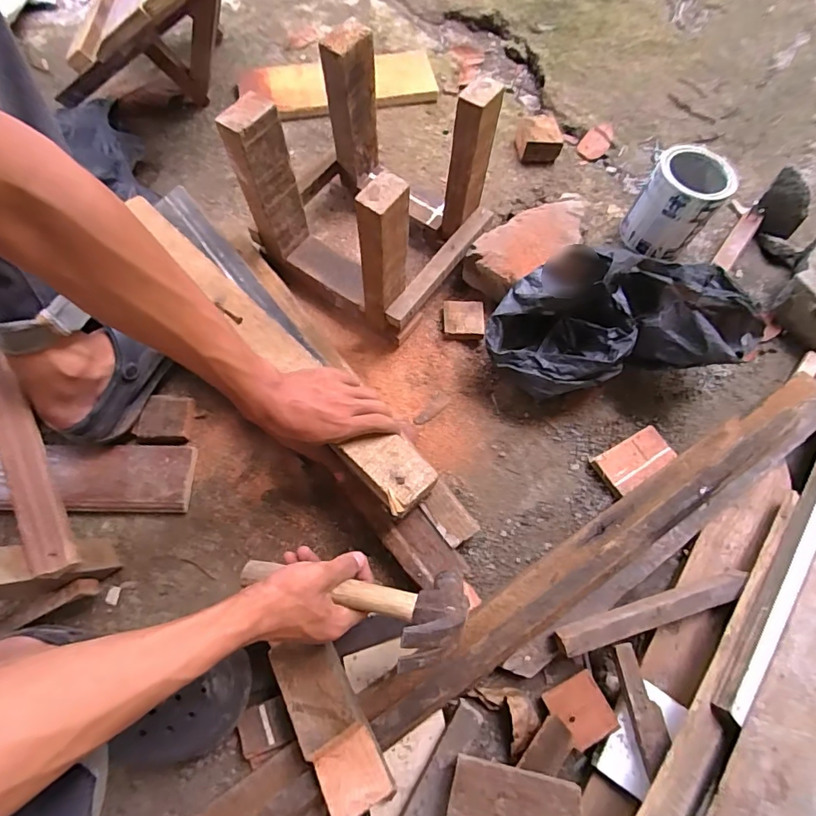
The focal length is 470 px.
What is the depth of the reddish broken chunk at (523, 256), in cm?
72.3
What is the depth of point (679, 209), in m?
0.678
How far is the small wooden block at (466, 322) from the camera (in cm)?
70.8
